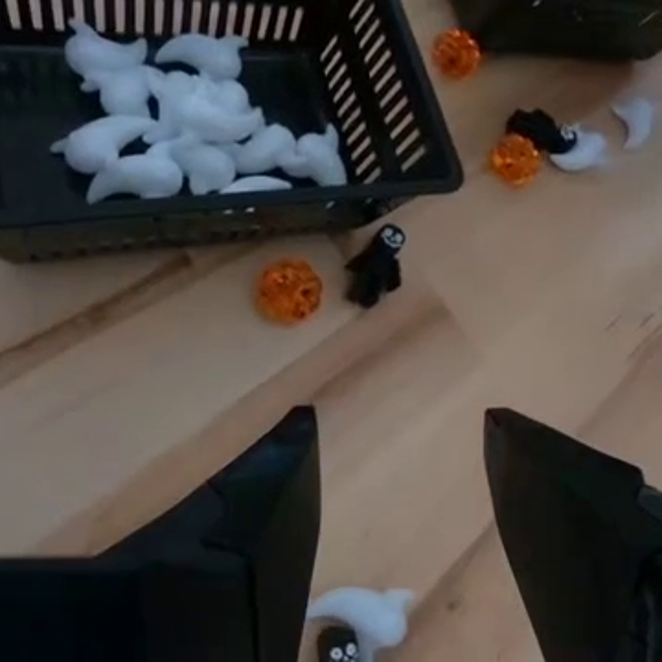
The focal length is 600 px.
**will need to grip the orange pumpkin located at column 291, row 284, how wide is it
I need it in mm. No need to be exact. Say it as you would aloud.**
Twenty-three millimetres.

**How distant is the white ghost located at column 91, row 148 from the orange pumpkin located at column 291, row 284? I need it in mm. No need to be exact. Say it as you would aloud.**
Eighty millimetres.

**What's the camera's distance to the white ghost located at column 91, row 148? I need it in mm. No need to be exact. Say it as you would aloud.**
One hundred ninety-seven millimetres.

